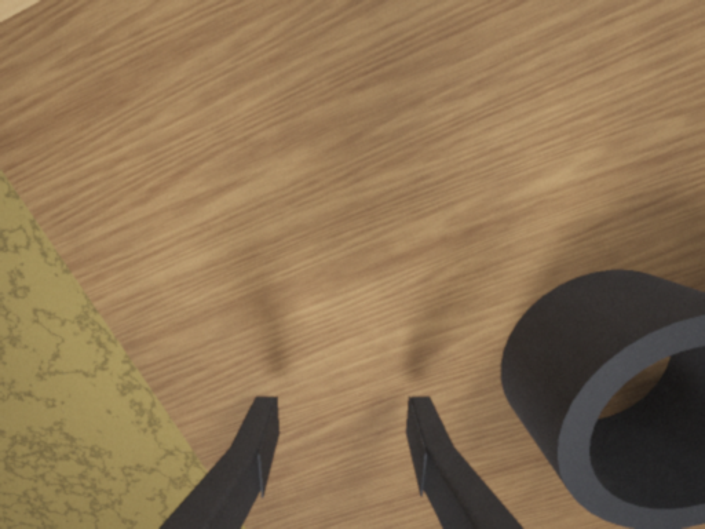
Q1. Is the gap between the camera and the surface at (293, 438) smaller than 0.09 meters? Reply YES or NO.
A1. NO

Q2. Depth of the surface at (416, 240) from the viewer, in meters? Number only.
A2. 0.15

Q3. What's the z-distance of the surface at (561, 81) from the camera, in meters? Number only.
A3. 0.13

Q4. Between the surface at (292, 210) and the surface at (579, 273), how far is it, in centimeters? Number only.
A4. 14

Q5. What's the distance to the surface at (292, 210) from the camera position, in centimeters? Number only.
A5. 14

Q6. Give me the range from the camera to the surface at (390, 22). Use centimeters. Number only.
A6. 12

